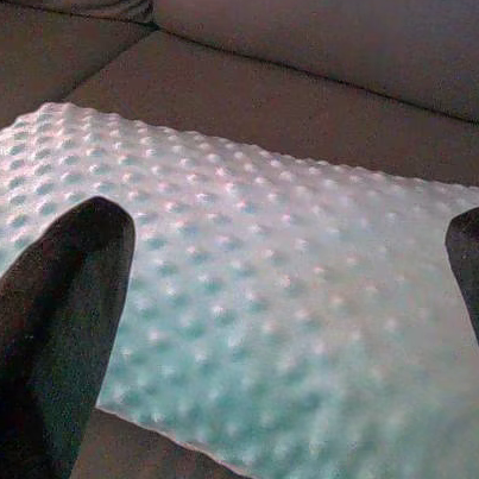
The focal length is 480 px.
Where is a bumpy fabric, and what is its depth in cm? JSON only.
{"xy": [295, 341], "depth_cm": 23.2}
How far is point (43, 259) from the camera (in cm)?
7.2
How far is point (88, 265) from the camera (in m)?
0.075
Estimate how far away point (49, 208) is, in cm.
29.4
